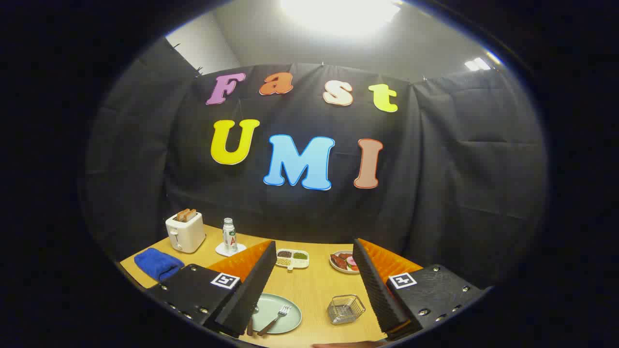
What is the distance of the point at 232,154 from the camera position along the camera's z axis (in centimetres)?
81.4

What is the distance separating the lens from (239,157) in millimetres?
812

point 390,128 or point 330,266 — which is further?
point 390,128

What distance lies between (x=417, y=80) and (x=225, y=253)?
1.753 metres

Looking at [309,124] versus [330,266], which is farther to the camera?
[309,124]

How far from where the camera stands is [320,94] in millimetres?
810

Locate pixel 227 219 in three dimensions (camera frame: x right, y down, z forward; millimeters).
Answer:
(-365, 188, 581)

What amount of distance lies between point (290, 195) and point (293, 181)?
0.288ft

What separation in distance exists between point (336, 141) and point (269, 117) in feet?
1.349

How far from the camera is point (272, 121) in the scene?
0.811 meters

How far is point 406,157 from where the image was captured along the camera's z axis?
797 mm

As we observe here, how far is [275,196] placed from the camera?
2.668ft

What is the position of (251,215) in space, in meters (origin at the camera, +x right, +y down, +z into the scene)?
(-0.348, 0.226, 0.818)

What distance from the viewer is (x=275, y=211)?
81.6 cm

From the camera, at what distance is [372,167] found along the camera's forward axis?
810 millimetres

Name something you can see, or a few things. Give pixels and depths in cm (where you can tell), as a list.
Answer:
- divided snack tray (291, 258): 61.3 cm
- blue cloth (157, 264)
- spoon (250, 323)
- wire cutlery holder (346, 309)
- small bottle (229, 236): 55.5 cm
- pale green plate (286, 319)

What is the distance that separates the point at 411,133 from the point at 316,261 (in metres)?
0.964

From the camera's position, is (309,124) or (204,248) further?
(309,124)
